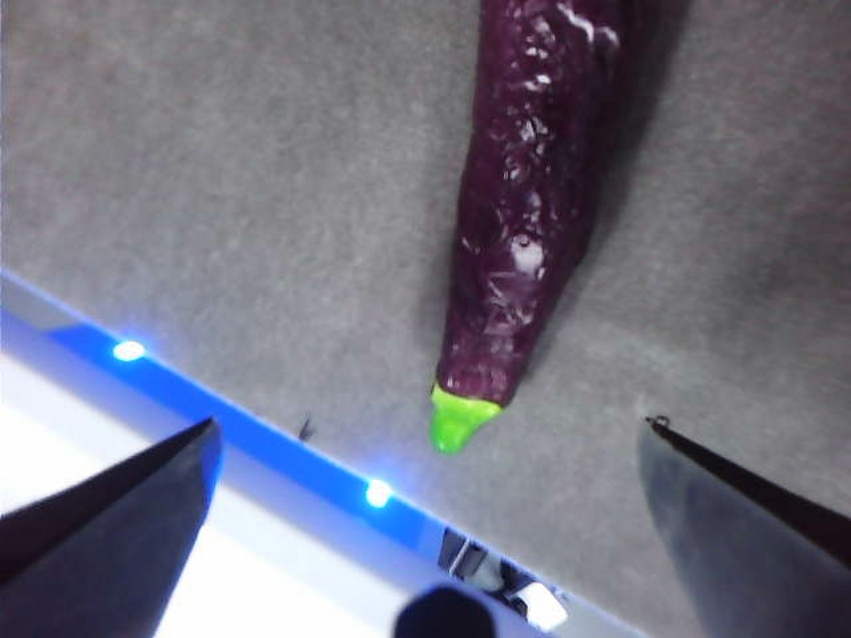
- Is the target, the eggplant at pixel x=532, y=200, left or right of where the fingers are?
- Right.
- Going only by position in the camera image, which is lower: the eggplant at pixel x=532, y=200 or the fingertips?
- The fingertips.
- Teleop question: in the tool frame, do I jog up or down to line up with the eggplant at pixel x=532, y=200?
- Up.
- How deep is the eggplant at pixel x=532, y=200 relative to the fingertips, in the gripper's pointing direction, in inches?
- 1.1 in.
